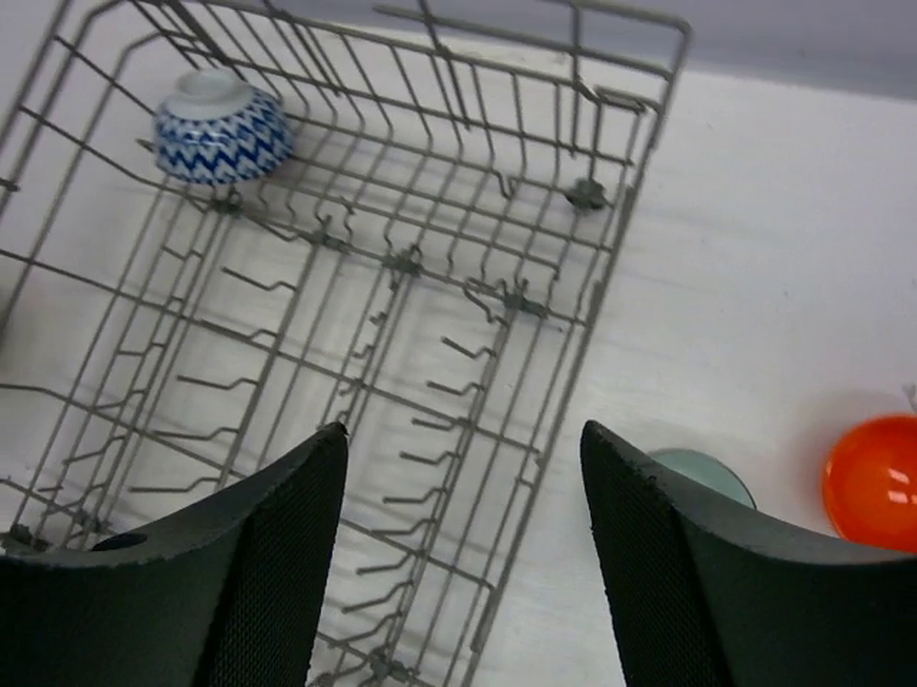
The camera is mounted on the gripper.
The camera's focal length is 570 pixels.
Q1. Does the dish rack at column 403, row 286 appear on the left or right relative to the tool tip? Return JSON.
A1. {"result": "left"}

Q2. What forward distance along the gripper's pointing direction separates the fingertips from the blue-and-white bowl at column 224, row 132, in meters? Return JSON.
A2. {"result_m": 0.338}

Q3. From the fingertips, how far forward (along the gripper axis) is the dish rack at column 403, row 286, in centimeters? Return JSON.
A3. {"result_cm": 28.2}

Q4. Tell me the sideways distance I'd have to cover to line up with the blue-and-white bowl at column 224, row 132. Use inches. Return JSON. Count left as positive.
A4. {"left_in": 7.7}

